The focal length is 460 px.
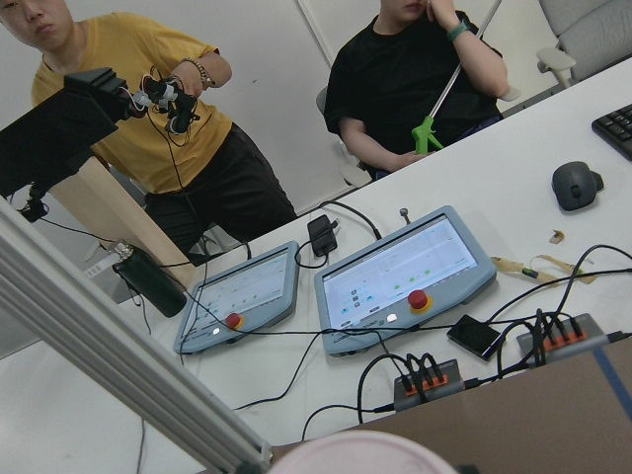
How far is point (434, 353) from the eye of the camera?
2.182ft

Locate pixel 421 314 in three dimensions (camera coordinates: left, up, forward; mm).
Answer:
(-157, -119, 690)

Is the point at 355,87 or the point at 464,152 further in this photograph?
the point at 355,87

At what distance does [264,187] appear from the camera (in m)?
1.492

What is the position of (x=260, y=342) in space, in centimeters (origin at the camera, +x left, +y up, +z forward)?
(11.1, -20.7, 88.6)

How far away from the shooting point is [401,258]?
2.655 ft

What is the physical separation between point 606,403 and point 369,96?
1200mm

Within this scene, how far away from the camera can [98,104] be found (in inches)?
36.34

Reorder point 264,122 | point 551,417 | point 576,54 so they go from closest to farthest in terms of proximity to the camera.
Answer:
1. point 551,417
2. point 576,54
3. point 264,122

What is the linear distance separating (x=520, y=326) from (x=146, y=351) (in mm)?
481

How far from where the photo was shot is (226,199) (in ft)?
4.862

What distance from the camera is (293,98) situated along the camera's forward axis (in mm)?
2226

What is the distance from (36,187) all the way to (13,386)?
646 mm

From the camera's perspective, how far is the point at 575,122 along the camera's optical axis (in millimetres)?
888

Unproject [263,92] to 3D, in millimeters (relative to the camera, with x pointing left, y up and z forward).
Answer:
(261, 692, 2207)

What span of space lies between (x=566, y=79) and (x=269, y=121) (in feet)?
4.380

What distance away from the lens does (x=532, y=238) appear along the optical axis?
730 millimetres

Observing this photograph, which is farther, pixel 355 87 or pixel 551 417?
pixel 355 87

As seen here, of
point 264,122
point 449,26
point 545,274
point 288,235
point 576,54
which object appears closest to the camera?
point 545,274

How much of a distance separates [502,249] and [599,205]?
0.521 ft

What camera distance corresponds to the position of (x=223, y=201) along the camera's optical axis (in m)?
1.486

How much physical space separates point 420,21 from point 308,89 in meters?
0.905

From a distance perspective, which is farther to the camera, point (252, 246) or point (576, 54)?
point (576, 54)
